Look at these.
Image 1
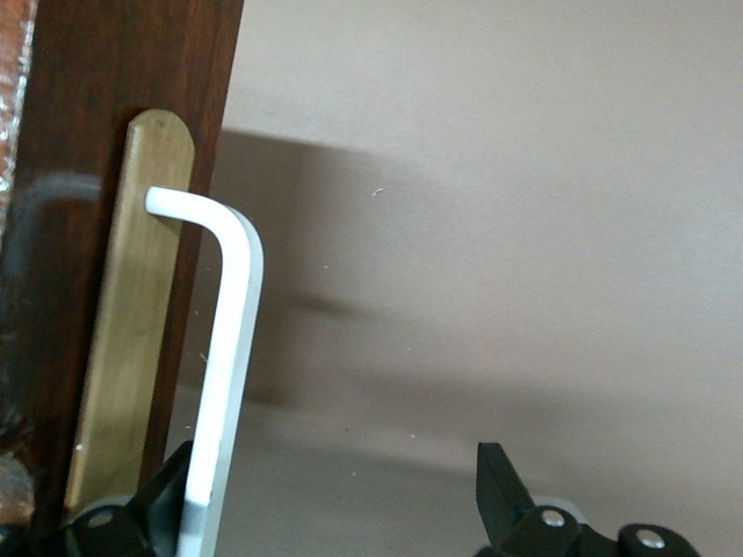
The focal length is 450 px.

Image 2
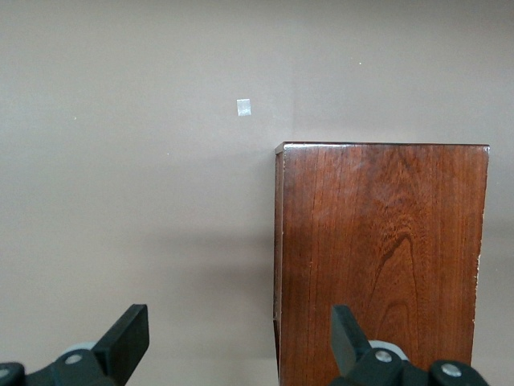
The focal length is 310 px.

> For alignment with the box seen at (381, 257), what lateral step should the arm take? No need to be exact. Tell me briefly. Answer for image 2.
166 mm right, roughly.
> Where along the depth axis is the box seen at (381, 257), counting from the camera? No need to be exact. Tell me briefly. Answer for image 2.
Approximately 395 mm.
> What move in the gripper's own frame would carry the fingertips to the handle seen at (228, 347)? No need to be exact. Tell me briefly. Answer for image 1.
28 mm left, 50 mm up and 44 mm back, relative to the hand.
